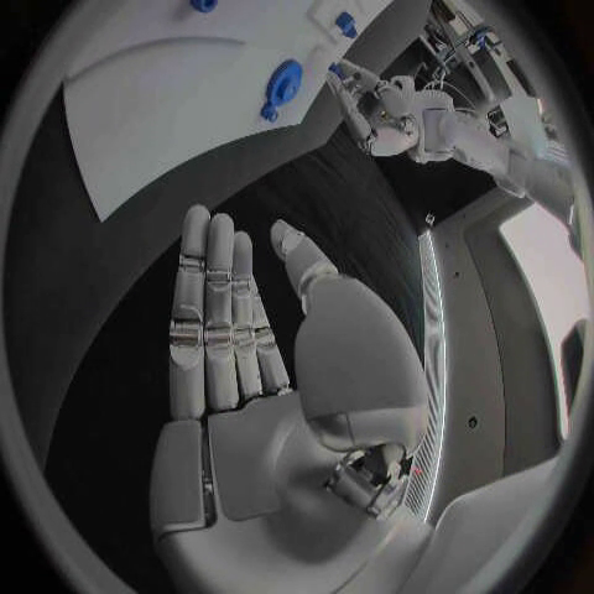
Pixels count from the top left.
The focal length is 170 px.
Prompt: Could you estimate how far the spot at (386, 282) is from the camera? In centimetres, please. A rough figure will do.
Response: About 120 centimeters.

Prompt: does the spot at (337, 194) sit closer to the lens than the spot at (375, 213) does
Response: Yes.

Prompt: how about the spot at (389, 295), is it farther than 60 centimeters from the camera
Response: Yes.

Prompt: the depth at the spot at (359, 175)? In centimetres, please. A rough figure will do.
Response: About 152 centimeters.

Prompt: Which is nearer to us in this shot, the spot at (375, 230) or the spot at (333, 206)?
Response: The spot at (333, 206).

